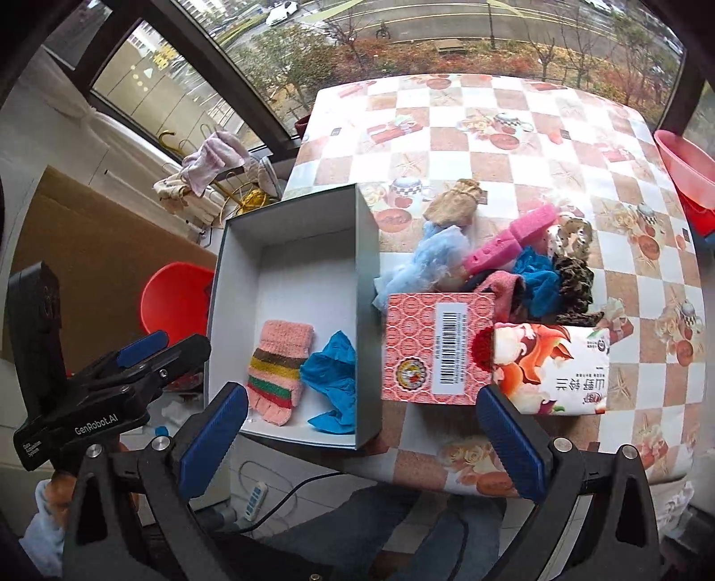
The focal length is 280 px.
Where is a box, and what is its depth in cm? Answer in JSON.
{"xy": [433, 359], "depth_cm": 17.7}
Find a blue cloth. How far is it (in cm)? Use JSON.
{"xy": [542, 299], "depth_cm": 24.1}
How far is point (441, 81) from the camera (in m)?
0.41
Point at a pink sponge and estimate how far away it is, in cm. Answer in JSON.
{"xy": [527, 229], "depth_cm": 27.2}
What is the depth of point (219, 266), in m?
0.34
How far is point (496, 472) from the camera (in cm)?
25.1
